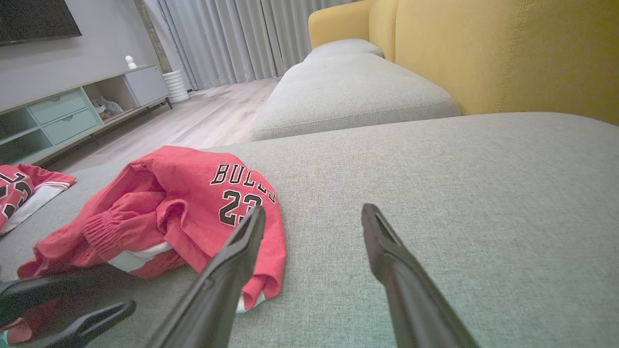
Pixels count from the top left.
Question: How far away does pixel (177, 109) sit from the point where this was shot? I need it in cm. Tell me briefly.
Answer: Maybe 277 centimeters.

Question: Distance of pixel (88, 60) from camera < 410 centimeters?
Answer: yes

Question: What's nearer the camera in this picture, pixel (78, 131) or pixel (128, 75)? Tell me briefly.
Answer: Pixel (78, 131) is closest.

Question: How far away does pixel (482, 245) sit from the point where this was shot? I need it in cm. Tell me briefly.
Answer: I'd say 17 centimeters.

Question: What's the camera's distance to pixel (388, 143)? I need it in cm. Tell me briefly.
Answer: Roughly 33 centimeters from the viewpoint.

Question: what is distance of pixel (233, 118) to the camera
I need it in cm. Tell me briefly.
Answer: 202 centimeters.

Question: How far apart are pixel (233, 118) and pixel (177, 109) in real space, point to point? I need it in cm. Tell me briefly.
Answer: Around 123 centimeters.

